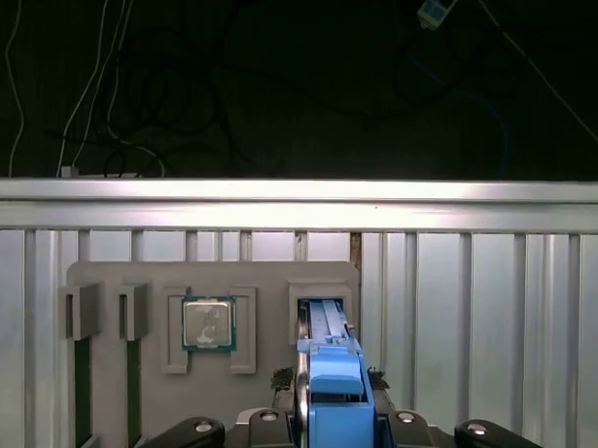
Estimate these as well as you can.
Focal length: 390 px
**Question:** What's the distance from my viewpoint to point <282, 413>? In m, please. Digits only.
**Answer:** 0.112

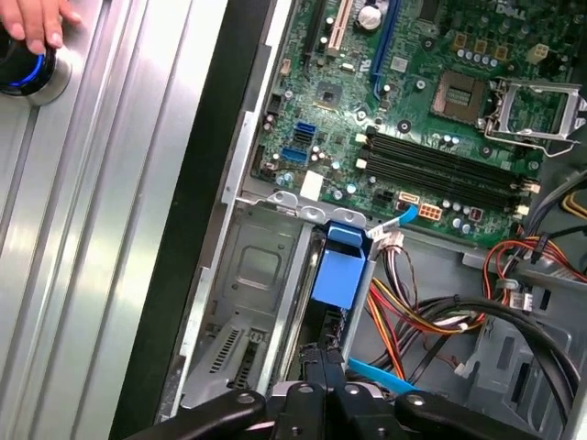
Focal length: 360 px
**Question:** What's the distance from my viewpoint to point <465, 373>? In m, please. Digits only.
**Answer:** 0.284

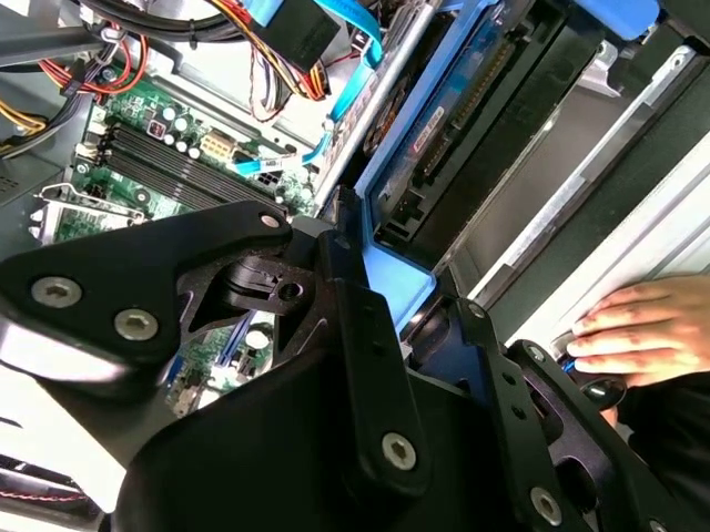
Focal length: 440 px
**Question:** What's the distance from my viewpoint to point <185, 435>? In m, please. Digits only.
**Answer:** 0.059

